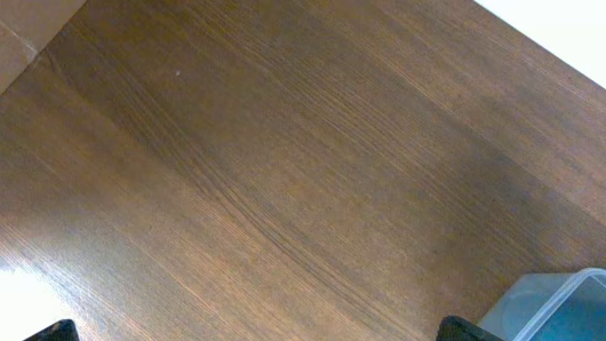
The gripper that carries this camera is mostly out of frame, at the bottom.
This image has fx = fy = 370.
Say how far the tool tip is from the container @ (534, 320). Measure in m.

Approximately 0.325 m.

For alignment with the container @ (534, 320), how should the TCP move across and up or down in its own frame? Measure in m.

Right: 0.231 m, then down: 0.153 m.

